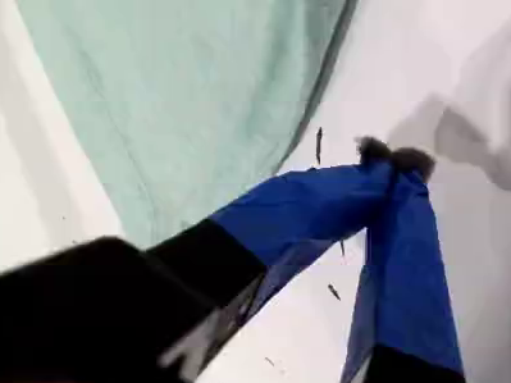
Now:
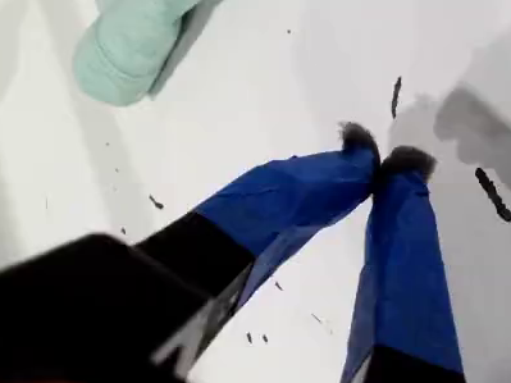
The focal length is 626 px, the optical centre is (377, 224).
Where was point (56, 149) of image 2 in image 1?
[18, 231]
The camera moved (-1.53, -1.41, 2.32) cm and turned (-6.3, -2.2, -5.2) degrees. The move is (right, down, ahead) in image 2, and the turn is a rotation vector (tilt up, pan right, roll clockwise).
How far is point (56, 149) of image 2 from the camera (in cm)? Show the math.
Same point in image 1: (18, 231)
Lens distortion: small
Without the rotation = (18, 231) rotated by (6.3, 2.2, 5.2) degrees = (51, 131)
Disparity in y = 131 - 149 = -18 px
Pixels from centre = 131 - 224 = -93 px
Depth = (focal length × move down - pixels from centre × move ahead) / disparity = (626 × (-1.41) - (-93) × 2.32) / (-18) = (-882.66 - (-215.76)) / (-18) = -666.9 / (-18) = 37.0 cm
